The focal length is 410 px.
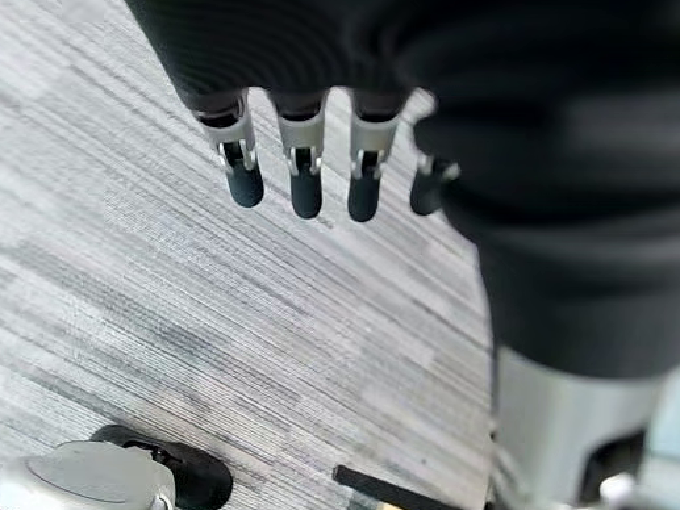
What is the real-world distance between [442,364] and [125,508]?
560mm

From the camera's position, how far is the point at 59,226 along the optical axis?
0.54 metres

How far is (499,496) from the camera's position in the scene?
0.07 m

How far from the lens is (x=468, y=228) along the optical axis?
0.171ft

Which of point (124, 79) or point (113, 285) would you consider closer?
point (113, 285)

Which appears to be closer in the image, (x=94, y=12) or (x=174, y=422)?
(x=174, y=422)

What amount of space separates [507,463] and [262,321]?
56.4 cm

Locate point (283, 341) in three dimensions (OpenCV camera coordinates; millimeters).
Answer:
(-82, 128, 608)

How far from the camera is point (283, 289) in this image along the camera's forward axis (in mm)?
629

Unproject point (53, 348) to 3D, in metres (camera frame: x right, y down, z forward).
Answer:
(-0.333, 0.111, 0.498)

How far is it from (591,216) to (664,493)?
622 millimetres

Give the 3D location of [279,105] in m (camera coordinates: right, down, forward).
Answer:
(-0.019, -0.048, 0.137)

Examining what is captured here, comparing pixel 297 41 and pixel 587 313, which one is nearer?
pixel 587 313

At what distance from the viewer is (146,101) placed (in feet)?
2.05

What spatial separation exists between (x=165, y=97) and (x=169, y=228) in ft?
0.66

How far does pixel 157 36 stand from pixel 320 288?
0.59 m

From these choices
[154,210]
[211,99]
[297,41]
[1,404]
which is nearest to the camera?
[297,41]

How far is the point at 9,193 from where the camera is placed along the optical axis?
1.721 ft

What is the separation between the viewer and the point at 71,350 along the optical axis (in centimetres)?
50.5

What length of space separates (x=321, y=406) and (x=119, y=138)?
0.47 meters

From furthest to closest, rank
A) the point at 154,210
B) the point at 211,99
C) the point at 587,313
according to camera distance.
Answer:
the point at 154,210 → the point at 211,99 → the point at 587,313

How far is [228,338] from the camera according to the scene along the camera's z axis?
0.58m

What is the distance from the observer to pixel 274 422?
572mm
